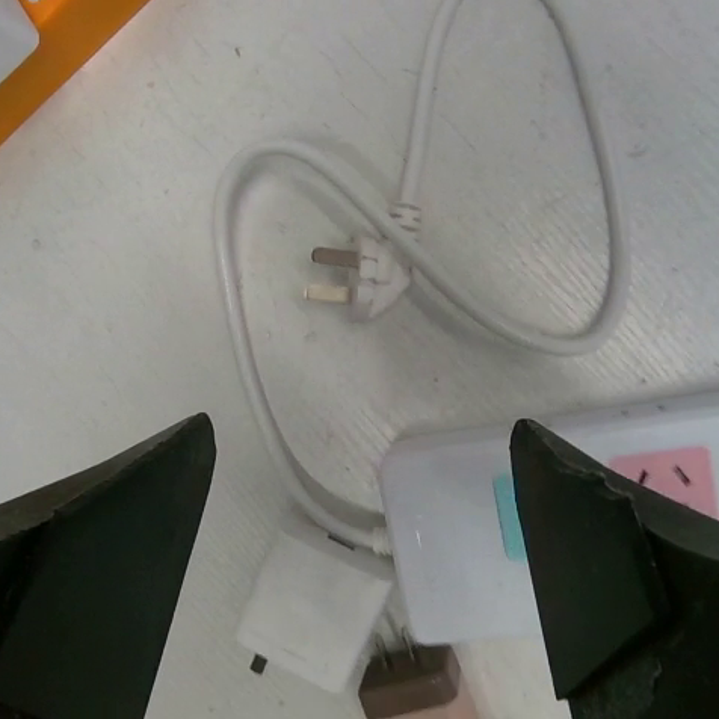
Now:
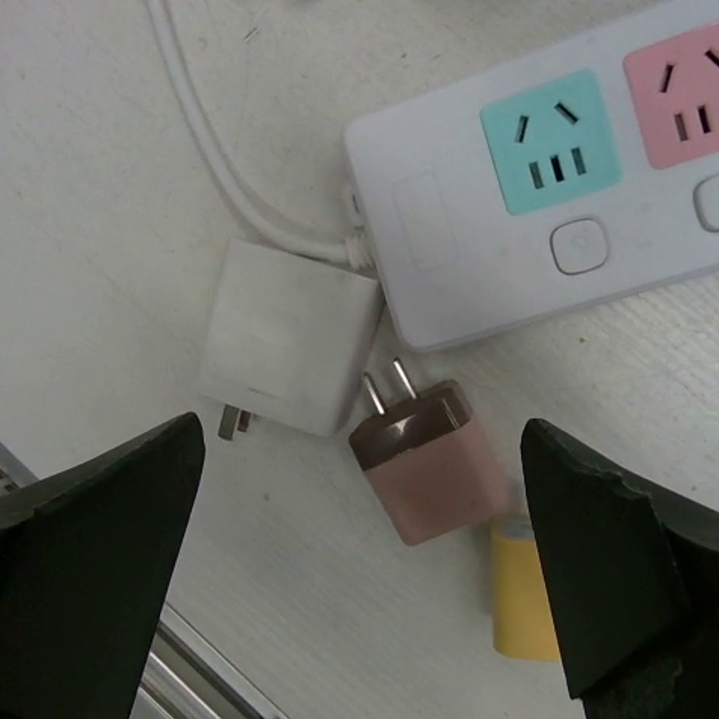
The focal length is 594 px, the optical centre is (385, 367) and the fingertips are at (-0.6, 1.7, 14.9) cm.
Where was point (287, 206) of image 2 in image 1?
[325, 478]
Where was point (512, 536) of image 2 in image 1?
out of view
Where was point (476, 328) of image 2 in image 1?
[471, 638]
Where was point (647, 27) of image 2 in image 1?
[629, 441]
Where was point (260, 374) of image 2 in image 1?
[292, 639]
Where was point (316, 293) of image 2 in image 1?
[344, 587]
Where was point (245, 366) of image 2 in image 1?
[280, 630]
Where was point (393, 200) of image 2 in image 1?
[416, 530]
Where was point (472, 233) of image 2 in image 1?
[476, 567]
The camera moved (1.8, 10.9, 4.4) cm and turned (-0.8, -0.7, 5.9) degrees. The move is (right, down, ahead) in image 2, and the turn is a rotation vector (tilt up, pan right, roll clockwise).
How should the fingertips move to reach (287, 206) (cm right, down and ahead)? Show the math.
Same point in image 1: (325, 478)
Lens distortion: small
With the camera's turn undone = (325, 478) rotated by (0.8, 0.7, -5.9) degrees = (344, 475)
Shift in y = 475 - 206 = 269 px
Pixels from centre = 475 - 367 = 108 px
Depth = (focal length * move down - pixels from centre * move ahead) / shift = (594 * 10.9 - 108 * 4.4) / 269 = (6474.6 - 475.2) / 269 = 5999.4 / 269 = 22.3 cm
Right of the camera = (x - centre x) * depth / focal length = (287 - 385) * 22.3 / 594 = -3.7 cm
Down from the camera = (y - centre y) * depth / focal length = (206 - 367) * 22.3 / 594 = -6.0 cm
From the fingertips = (right, down, depth) - fingertips = (-3.7, -6.0, 22.3) - (-0.6, 1.7, 14.9) = (-3.1, -7.7, 7.4) cm
Is that point where the fingertips would close? no
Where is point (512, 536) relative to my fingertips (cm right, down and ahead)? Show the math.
Same point in image 1: out of view, so can't triangulate
Depth: about 19.7 cm
Right of the camera = (x - centre x) * depth / focal length = (512 - 385) * 19.7 / 594 = 4.2 cm
Down from the camera = (y - centre y) * depth / focal length = (536 - 367) * 19.7 / 594 = 5.6 cm
From the fingertips = (right, down, depth) - fingertips = (4.2, 5.6, 19.7) - (-0.6, 1.7, 14.9) = (4.8, 3.9, 4.8) cm
Is that point where the fingertips would close? no
